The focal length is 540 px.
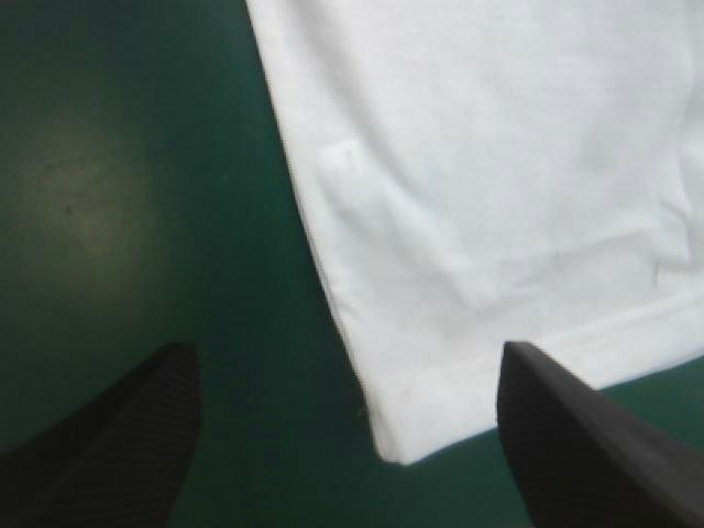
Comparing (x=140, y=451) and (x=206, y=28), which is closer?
(x=140, y=451)

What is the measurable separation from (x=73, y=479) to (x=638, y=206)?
0.586 ft

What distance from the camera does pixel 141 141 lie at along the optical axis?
16.2 centimetres

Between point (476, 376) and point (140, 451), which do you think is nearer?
point (140, 451)

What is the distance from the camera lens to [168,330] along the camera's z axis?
17.6 centimetres

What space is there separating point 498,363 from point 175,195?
0.405 feet

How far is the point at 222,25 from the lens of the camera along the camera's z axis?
15.5cm

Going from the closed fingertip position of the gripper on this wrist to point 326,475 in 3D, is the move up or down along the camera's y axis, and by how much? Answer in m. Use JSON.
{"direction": "down", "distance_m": 0.054}

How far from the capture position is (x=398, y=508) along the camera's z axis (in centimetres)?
20.1

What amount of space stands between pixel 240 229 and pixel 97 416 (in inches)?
3.55

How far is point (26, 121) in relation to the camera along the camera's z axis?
0.16 meters

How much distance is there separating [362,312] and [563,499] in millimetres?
95

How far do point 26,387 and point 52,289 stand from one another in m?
0.03

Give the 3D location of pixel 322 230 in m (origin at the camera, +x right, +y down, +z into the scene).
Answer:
(-0.008, -0.002, 0.172)

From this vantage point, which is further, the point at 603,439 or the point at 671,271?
the point at 671,271

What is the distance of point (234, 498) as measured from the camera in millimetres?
193

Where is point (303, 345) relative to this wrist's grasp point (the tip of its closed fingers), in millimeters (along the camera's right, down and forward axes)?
(-17, 5, 62)

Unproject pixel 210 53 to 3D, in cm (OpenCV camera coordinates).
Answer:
(-3.9, -5.3, 15.7)

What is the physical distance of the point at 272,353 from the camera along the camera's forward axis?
0.595 feet

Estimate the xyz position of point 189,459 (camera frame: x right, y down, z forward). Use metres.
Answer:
(-0.033, 0.046, 0.113)

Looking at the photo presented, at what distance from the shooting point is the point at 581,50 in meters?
0.17

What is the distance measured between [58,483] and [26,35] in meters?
0.13

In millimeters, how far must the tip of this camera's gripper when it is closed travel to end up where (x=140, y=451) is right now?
47

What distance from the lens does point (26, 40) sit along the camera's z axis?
151 millimetres

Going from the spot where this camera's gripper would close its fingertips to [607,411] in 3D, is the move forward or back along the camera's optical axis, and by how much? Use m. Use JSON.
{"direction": "back", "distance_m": 0.033}
